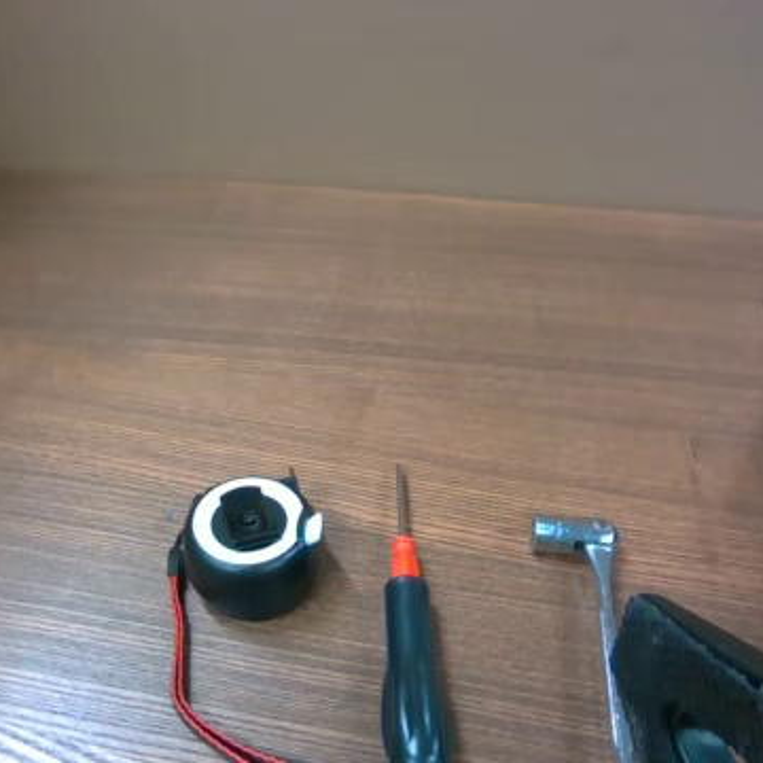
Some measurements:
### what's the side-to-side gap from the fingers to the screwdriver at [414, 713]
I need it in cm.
right by 3.9 centimetres

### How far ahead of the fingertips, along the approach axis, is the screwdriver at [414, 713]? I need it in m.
~0.082 metres

